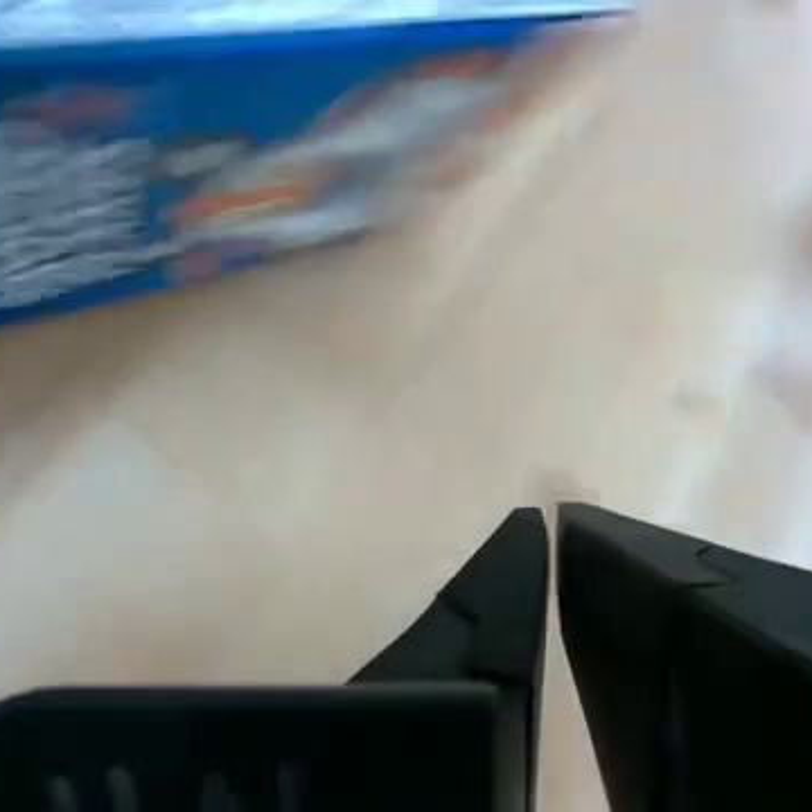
**Question:** Could you tell me the side and height adjustment to line the gripper up with the box at [34, 159]? Reply in plain English.
**Answer:** Aligning the claw with the box at [34, 159] in the tool frame takes 0.07 meters to the left and 0.05 meters up.

